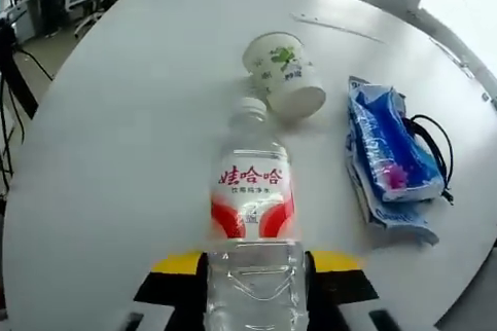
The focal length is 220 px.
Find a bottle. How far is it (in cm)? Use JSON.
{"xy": [255, 286], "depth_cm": 8.0}
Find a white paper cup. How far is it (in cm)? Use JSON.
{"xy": [278, 63], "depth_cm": 18.9}
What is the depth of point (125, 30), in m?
0.293
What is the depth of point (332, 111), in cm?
24.8
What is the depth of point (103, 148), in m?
0.169
